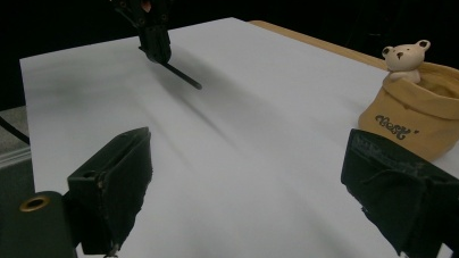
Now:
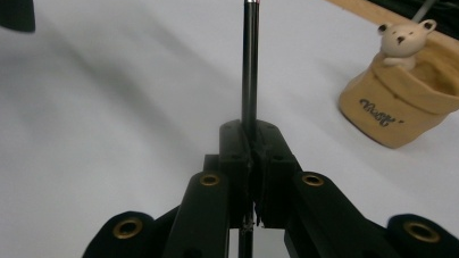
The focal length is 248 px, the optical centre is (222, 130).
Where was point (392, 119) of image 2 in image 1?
[407, 131]
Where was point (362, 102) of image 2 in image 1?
[378, 119]
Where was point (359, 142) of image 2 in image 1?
hidden
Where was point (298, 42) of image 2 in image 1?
[323, 84]
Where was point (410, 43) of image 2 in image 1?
[409, 57]
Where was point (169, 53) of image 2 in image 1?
[210, 86]
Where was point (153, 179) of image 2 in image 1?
[181, 166]
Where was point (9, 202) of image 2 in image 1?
[67, 169]
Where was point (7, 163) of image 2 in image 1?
[73, 144]
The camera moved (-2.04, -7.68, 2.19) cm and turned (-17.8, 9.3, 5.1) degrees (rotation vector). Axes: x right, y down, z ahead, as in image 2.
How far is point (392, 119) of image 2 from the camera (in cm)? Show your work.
In image 1: (407, 131)
Lens distortion: small
Without the rotation = (407, 131) rotated by (17.8, -9.3, -5.1) degrees = (355, 41)
Shift in y = 41 − 119 = -78 px
Pixels from centre = 41 − 130 = -89 px
Depth = (focal length × move down − pixels from centre × move ahead) / shift = (248 × (-7.68) − (-89) × 2.19) / (-78) = (-1904.64 − (-194.91)) / (-78) = -1709.73 / (-78) = 21.9 cm
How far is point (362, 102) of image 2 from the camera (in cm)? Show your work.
In image 1: (378, 119)
Lens distortion: small
Without the rotation = (378, 119) rotated by (17.8, -9.3, -5.1) degrees = (330, 30)
Shift in y = 30 − 102 = -72 px
Pixels from centre = 30 − 130 = -100 px
Depth = (focal length × move down − pixels from centre × move ahead) / shift = (248 × (-7.68) − (-100) × 2.19) / (-72) = (-1904.64 − (-219)) / (-72) = -1685.64 / (-72) = 23.4 cm
